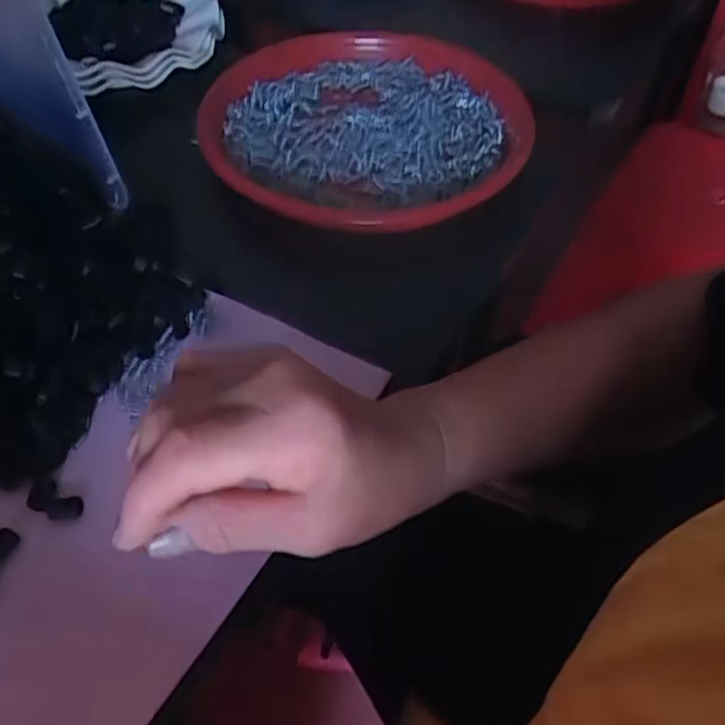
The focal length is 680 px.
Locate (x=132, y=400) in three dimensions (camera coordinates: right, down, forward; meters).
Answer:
(-0.125, 0.021, 0.370)

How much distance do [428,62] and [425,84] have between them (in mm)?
23

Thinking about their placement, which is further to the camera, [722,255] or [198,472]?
[722,255]

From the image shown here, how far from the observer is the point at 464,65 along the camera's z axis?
58.6 centimetres

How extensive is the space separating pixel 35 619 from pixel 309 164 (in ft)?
1.092

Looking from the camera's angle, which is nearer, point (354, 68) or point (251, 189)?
point (251, 189)

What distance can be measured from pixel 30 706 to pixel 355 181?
1.202 feet

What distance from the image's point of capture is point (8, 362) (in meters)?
0.363

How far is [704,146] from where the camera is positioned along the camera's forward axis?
43.14 inches

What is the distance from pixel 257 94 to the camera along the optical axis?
20.95 inches

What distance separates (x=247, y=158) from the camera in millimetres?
494

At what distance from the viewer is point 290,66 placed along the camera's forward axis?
0.570 m

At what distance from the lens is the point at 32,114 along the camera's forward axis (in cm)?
42.3

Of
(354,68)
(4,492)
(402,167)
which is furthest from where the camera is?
(354,68)

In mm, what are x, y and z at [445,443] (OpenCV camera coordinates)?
(35, 35, 289)

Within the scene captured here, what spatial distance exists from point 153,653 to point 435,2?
0.668 meters

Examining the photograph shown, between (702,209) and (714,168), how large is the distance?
7.0 centimetres

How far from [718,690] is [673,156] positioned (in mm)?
1041

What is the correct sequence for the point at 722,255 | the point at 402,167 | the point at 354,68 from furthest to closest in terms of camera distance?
the point at 722,255
the point at 354,68
the point at 402,167

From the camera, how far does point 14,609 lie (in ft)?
0.984

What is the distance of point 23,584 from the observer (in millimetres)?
307

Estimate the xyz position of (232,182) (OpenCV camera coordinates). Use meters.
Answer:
(-0.086, -0.119, 0.449)

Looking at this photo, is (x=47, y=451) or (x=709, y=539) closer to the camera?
(x=709, y=539)
